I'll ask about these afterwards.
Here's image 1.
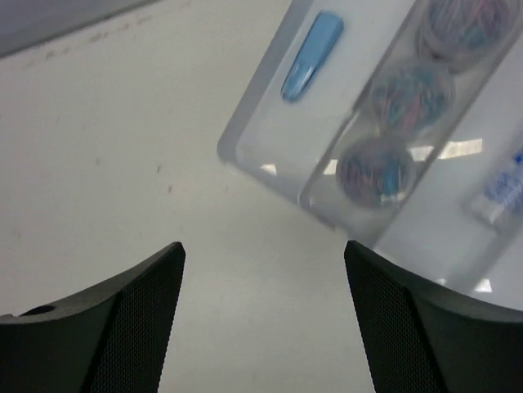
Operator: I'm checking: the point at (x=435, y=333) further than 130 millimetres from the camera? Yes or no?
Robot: No
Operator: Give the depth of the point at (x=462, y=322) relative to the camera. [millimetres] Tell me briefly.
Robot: 60 millimetres.
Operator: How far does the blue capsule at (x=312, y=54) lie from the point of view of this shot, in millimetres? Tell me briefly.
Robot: Estimated at 298 millimetres.
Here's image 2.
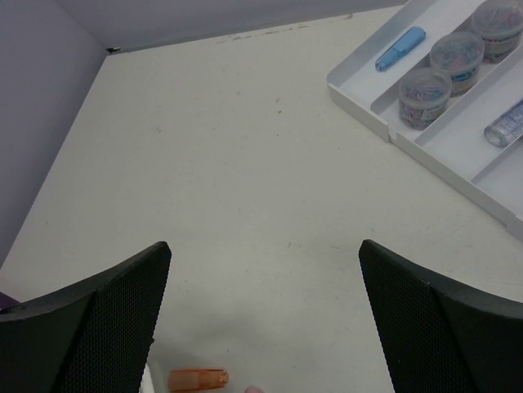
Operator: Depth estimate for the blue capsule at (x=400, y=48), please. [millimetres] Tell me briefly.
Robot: Roughly 479 millimetres.
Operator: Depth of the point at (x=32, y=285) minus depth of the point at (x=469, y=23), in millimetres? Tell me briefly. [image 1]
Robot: Estimated 229 millimetres.
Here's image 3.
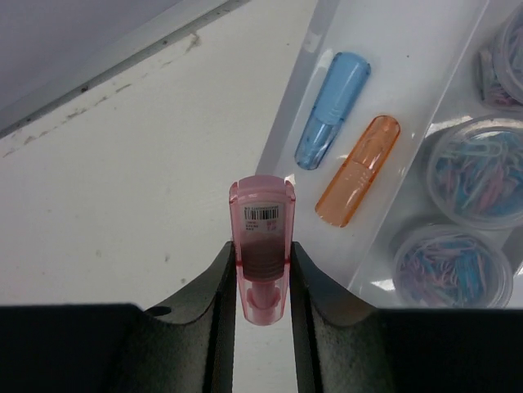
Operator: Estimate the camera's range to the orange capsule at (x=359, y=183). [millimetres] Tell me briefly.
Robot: 227 millimetres from the camera.
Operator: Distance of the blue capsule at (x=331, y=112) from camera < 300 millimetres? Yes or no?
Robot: Yes
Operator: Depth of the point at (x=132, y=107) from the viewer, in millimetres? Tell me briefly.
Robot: It's about 298 millimetres away.
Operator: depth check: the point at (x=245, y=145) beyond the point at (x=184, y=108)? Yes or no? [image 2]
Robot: No
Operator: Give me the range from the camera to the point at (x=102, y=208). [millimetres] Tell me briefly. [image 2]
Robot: Estimated at 624 millimetres.
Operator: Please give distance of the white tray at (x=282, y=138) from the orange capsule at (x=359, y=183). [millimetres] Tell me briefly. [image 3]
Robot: Close to 67 millimetres.
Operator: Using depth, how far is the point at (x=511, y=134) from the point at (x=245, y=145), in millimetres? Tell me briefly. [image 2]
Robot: They're about 363 millimetres apart.
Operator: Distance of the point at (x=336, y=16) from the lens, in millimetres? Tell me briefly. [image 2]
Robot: Looks like 579 millimetres.
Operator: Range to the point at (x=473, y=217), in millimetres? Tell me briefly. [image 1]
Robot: It's 277 millimetres away.
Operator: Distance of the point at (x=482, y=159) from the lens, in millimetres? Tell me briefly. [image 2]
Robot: Estimated at 381 millimetres.
